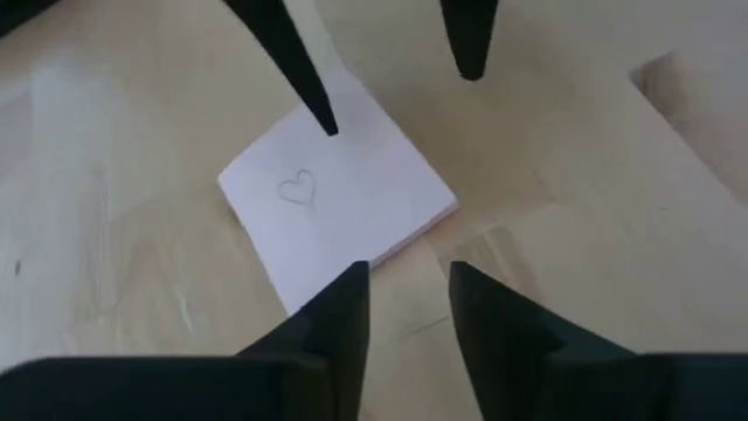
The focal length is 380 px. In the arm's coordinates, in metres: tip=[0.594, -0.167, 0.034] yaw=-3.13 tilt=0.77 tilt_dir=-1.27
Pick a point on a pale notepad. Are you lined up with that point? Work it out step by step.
Pale notepad: pixel (336, 198)
Going straight down, the gripper lands at: (426, 295)
Gap right in the image ≈ -0.030 m
Gap up in the image ≈ 0.035 m
Image right, in the arm's axes = (cos(yaw), sin(yaw)) = (cos(-3.13), sin(-3.13)) = (-1.000, -0.012)
Image up, in the arm's axes = (-sin(yaw), cos(yaw)) = (0.012, -1.000)
Move = gap right × image right + gap up × image up = -0.030 × (-1.000, -0.012) + 0.035 × (0.012, -1.000) = (0.030, -0.035) m
New position = tip + move = (0.594, -0.167) + (0.030, -0.035) = (0.624, -0.202) m
Distance to move = √(0.030² + (-0.035)²) = 0.046 m
Lined up (within 0.02 m)? 0.046 ≥ 0.02, so no
